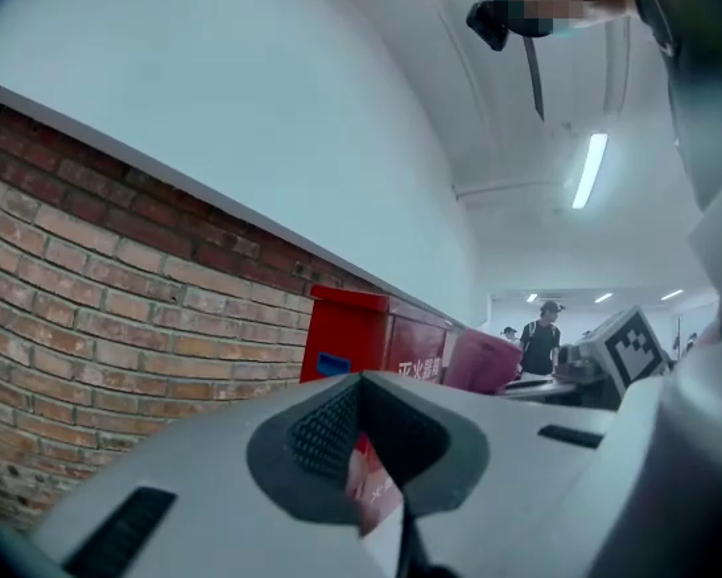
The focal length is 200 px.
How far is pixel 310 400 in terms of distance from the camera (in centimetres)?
8.1

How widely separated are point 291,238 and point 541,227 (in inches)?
151.02

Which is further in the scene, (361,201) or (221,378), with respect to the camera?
(361,201)

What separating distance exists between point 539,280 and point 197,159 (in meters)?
4.116

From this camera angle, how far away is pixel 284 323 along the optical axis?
2.072 ft

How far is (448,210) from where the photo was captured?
173.3 centimetres

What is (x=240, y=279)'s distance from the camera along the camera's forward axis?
1.693 ft

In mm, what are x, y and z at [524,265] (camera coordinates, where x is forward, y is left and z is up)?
(2849, -2808, 355)

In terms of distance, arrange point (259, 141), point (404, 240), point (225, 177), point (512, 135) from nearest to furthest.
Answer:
point (225, 177) < point (259, 141) < point (404, 240) < point (512, 135)

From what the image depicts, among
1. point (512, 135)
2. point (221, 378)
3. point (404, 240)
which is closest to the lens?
point (221, 378)

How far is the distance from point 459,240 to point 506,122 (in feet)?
4.492

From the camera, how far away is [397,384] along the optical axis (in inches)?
3.70

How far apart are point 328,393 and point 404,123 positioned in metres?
1.494

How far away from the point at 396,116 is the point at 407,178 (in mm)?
413

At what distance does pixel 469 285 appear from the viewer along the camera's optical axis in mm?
2563

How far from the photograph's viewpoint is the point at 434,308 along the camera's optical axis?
4.573 ft

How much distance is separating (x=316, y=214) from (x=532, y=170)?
106.03 inches

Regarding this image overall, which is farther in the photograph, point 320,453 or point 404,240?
point 404,240

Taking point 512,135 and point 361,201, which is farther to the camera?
point 512,135

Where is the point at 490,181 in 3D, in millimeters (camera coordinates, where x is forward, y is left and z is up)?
(1831, -1467, 1193)

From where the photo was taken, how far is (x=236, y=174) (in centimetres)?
35.9

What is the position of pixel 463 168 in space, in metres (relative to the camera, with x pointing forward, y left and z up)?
(2.006, -1.254, 1.446)

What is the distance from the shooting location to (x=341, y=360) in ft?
1.065
